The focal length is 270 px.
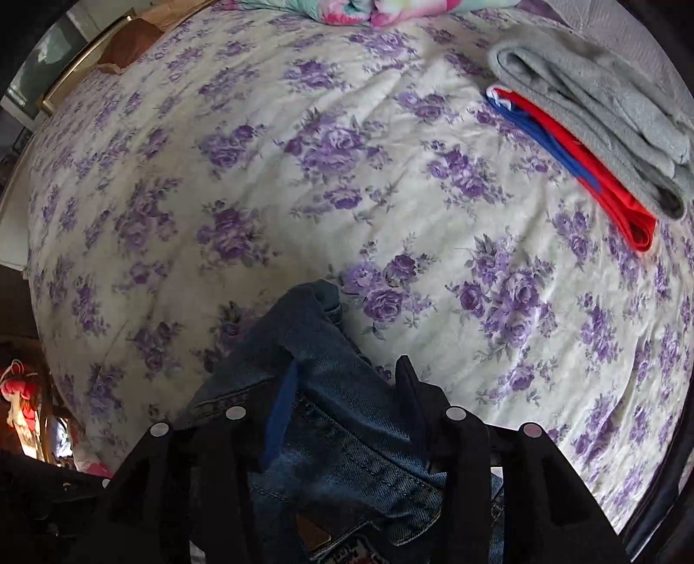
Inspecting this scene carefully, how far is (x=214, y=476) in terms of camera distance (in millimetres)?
49

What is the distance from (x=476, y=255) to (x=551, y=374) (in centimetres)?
9.4

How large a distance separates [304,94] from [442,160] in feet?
0.40

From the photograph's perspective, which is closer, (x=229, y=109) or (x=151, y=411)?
(x=151, y=411)

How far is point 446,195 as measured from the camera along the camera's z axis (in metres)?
0.16

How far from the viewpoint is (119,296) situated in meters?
0.15

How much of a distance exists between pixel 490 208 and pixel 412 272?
0.07 metres

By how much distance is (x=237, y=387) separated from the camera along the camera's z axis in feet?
0.36

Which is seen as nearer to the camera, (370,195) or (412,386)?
(412,386)

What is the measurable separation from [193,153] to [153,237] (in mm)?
74

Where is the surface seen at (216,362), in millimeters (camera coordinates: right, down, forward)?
(-81, 41, 147)

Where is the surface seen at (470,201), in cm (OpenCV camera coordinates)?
(8.0, -6.2, 15.6)

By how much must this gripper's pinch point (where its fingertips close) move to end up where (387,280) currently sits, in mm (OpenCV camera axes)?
(21, -45, 23)

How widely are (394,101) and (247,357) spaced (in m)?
0.21

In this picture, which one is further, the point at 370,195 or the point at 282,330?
the point at 370,195

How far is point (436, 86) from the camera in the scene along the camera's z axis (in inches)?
6.82

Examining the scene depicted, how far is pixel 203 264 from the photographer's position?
15.6 cm

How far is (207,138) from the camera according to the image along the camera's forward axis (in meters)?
0.17

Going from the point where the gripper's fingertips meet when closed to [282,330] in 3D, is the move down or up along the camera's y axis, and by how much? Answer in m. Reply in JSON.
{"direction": "up", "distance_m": 0.021}

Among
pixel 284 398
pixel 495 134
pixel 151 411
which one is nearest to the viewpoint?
pixel 284 398

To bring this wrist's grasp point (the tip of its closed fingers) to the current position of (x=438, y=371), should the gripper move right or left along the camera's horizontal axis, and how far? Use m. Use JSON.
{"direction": "right", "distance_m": 0.050}

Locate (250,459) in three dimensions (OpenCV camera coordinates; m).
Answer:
(-0.028, 0.047, 0.063)

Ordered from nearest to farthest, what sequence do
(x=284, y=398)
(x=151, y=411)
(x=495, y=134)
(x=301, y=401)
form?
(x=284, y=398) → (x=301, y=401) → (x=151, y=411) → (x=495, y=134)

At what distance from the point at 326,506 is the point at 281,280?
0.13m

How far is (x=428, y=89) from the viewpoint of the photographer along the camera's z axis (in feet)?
0.57

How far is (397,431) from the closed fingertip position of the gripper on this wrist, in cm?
4.0

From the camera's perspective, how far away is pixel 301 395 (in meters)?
0.11
